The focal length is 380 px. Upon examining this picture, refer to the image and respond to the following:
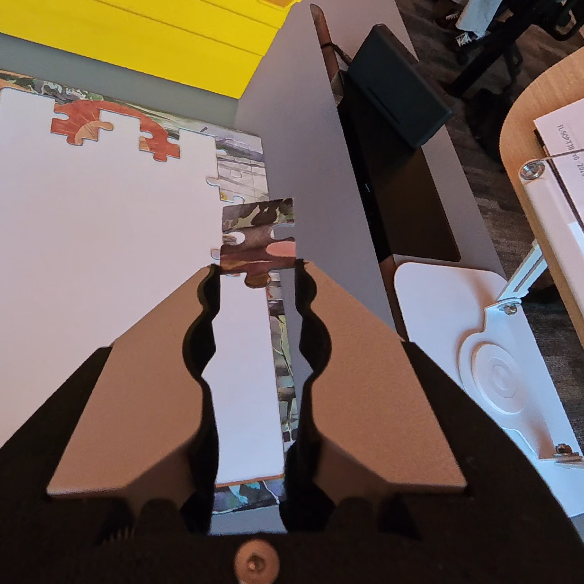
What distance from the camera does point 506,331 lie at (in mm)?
386

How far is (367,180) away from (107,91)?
0.255 m

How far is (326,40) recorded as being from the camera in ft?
1.597

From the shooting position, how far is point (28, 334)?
0.661 ft

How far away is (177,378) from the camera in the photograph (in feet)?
0.270

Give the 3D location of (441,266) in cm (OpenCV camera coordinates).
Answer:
(14.5, -2.5, 39.0)

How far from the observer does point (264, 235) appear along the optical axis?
15.4cm

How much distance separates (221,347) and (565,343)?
1.949 m

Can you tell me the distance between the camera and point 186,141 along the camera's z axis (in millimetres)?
313

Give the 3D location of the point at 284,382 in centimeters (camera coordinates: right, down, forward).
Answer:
(-0.6, 6.3, 26.2)

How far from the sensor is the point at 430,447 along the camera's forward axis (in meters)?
0.071

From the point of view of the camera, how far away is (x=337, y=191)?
0.373 metres

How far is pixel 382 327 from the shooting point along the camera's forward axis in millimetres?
102

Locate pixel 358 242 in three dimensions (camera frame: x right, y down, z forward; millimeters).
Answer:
(59, -45, 356)
